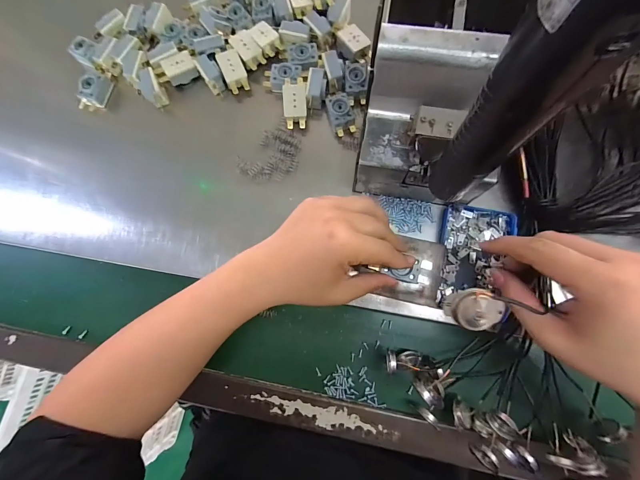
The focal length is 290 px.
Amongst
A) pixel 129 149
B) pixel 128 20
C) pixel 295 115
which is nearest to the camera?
pixel 295 115

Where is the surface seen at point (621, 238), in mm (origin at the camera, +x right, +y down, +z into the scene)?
(331, -2, 323)

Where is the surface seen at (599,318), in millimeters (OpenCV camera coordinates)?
(170, 48, 178)

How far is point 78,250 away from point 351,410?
37.1 centimetres

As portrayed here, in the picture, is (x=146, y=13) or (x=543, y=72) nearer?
(x=543, y=72)

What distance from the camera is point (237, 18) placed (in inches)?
14.95

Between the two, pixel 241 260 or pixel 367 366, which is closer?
pixel 241 260

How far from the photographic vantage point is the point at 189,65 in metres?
0.371

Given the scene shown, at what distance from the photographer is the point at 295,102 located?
0.346 meters

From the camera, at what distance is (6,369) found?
3.677 feet

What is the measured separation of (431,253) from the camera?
299mm

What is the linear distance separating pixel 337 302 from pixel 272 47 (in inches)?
12.81

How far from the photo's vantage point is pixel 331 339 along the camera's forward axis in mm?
336

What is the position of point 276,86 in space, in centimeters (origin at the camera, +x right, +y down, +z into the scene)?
(-5.5, -19.1, 36.6)

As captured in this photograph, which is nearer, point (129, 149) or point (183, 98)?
point (183, 98)

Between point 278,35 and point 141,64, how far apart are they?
178 millimetres

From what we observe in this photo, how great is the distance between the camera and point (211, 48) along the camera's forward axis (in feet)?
1.211

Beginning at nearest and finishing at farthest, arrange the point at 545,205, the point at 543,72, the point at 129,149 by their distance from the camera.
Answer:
the point at 543,72, the point at 545,205, the point at 129,149

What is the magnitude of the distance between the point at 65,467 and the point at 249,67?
421 mm

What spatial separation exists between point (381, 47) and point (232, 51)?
9.39 inches

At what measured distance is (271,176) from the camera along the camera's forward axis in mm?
352

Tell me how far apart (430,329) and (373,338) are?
0.064 metres

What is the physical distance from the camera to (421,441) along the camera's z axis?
1.009 ft
